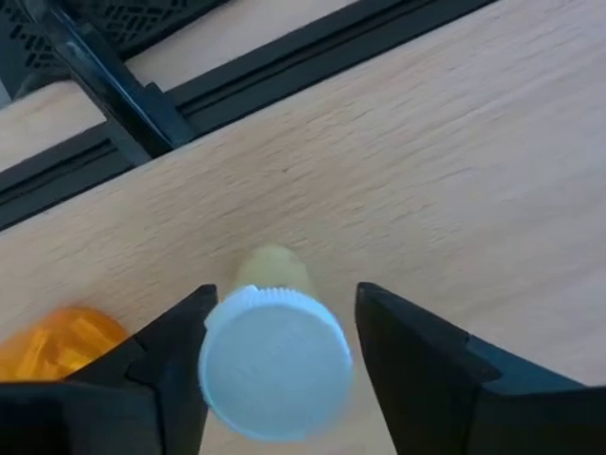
An arrow in the image starts at the white cap at (275, 367) and ends at the orange bottle at (42, 348). Ignoring vertical movement, which way does it point, right or left?
=> left
After img = np.flipud(img), which side of the white cap at (275, 367) is the orange bottle at (42, 348) on, left or right?
=> left
Suppose we store range-from-camera for the orange bottle at (42, 348) and the white cap at (275, 367). Which gets the minimum of the two ranges, the white cap at (275, 367) or the orange bottle at (42, 348)?
=> the white cap
